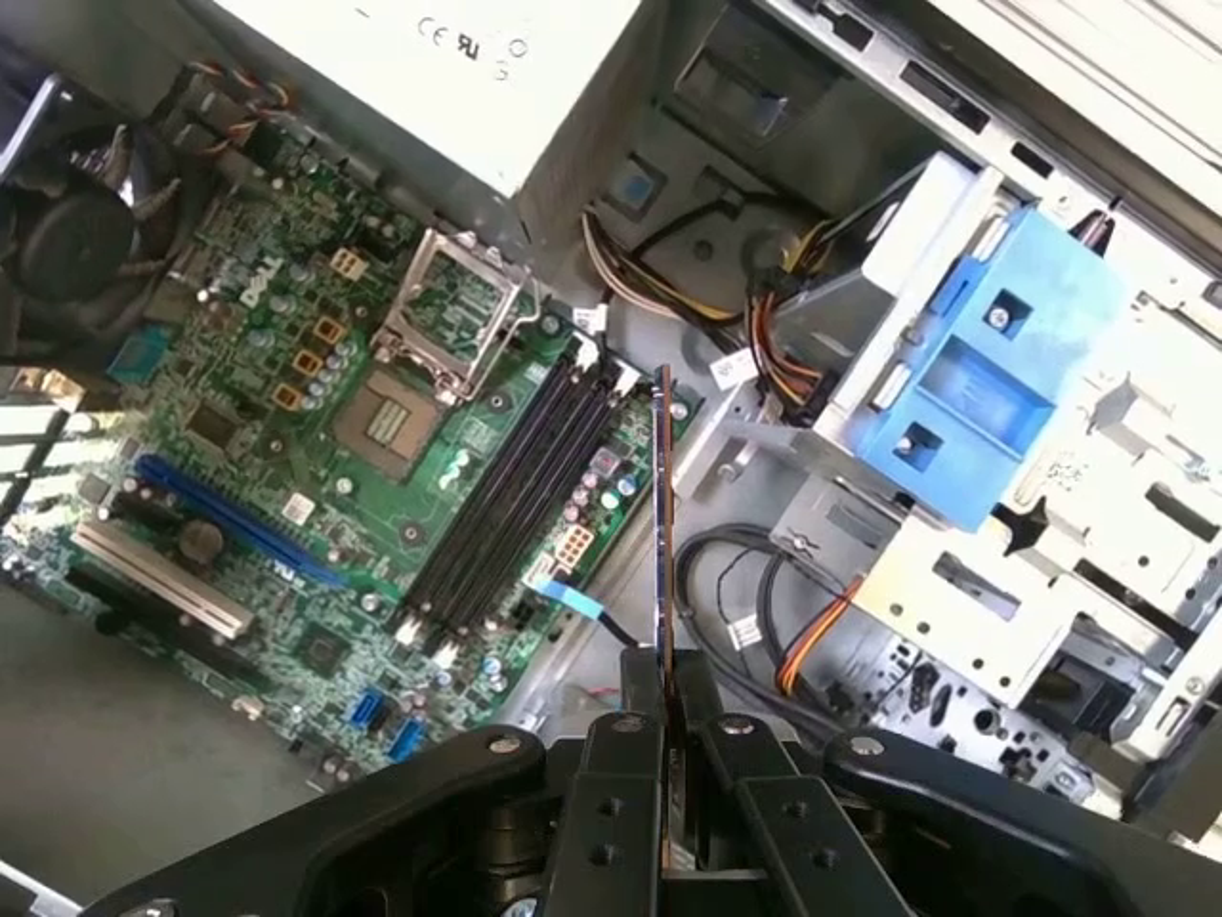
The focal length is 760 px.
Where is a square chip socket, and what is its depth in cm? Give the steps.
Location: (388, 421)
Opposite edges: (351, 398), (423, 446)
Apparent size = √((423 − 351)² + (446 − 398)²) = 87 px
Actual size ≈ 4.0 cm
Distance = focal length × actual size / apparent size = 760 × 4.0 / 87 = 34.9 cm
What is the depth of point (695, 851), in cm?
11.9
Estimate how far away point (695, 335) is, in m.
0.366
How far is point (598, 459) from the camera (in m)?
0.352
